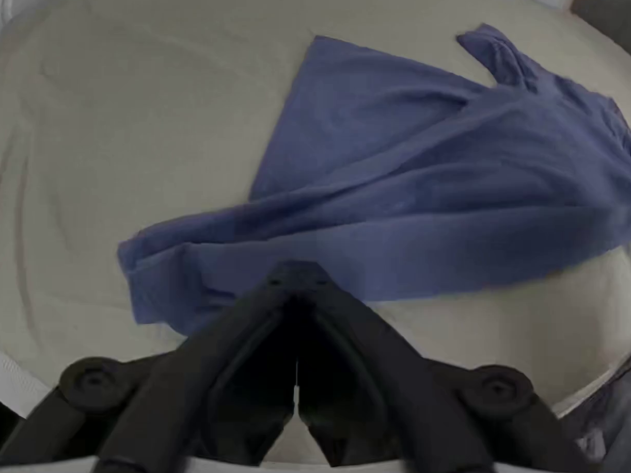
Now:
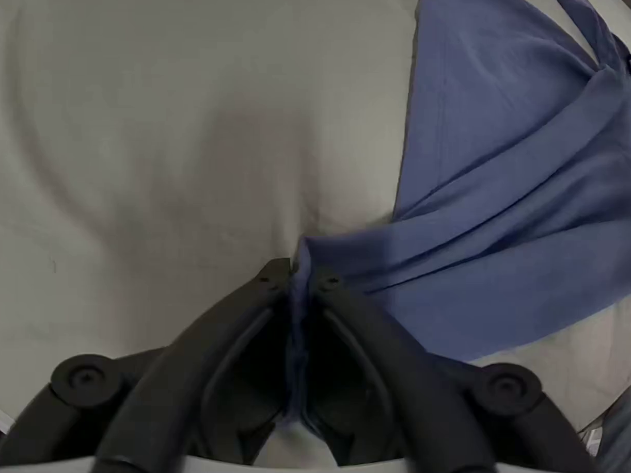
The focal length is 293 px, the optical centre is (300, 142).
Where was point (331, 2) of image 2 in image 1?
[224, 101]
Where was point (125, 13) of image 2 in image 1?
[104, 120]
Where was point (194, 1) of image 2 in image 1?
[143, 111]
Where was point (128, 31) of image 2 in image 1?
[105, 131]
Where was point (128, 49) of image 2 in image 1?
[106, 142]
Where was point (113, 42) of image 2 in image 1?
[97, 138]
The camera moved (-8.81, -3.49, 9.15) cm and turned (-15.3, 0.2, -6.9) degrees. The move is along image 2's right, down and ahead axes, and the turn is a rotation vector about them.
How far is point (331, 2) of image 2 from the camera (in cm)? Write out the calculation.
Same point in image 1: (224, 101)
Lens distortion: too large to triangulate
Depth by eye ~ 17.5 cm
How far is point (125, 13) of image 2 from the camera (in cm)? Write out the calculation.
Same point in image 1: (104, 120)
Lens distortion: too large to triangulate
Depth by eye ~ 15.2 cm
